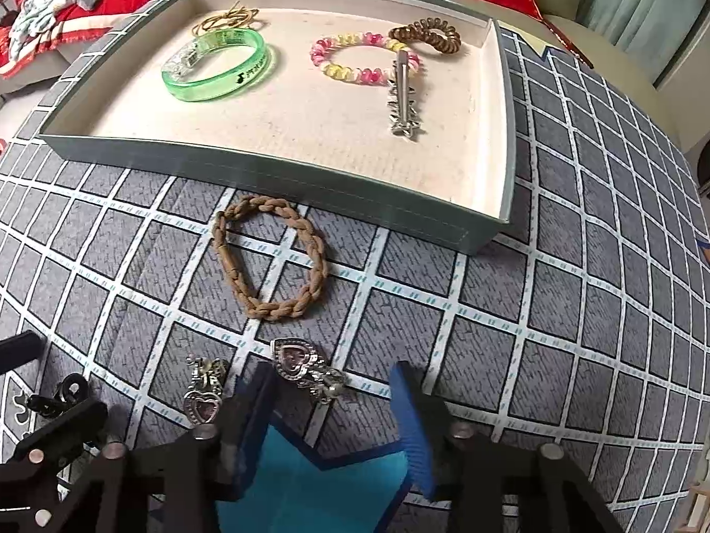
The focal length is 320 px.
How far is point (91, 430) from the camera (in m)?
0.10
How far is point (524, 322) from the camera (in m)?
0.12
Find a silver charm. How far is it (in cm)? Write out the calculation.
Position in the image: (298, 362)
Edges: (271, 343), (343, 390)
Size in pixels = √((343 - 271)² + (390 - 343)²) = 86 px
Physical size ≈ 3.3 cm
Depth = focal length · physical size / size in pixels = 320 · 3.3 / 86 = 12.3 cm
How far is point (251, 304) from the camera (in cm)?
12.3
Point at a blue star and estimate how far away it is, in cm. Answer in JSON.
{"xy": [307, 530], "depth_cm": 10.1}
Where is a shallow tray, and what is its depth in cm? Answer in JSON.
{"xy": [301, 135], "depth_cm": 14.4}
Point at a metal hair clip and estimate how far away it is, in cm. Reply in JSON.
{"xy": [404, 119], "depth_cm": 14.8}
